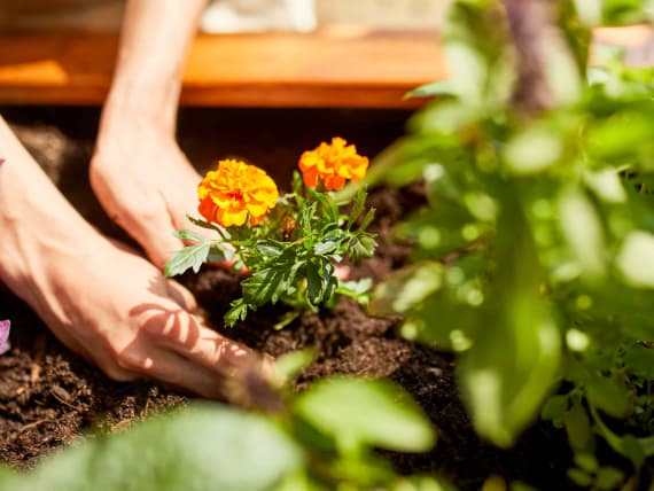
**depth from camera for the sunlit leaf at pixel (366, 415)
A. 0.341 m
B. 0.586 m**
B

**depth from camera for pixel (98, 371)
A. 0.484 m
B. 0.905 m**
B

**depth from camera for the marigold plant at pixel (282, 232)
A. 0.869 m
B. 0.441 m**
A

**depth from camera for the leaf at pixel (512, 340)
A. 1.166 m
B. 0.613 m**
B

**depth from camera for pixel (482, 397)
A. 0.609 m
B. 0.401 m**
A

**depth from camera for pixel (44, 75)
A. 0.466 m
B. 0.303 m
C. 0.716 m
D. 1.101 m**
D

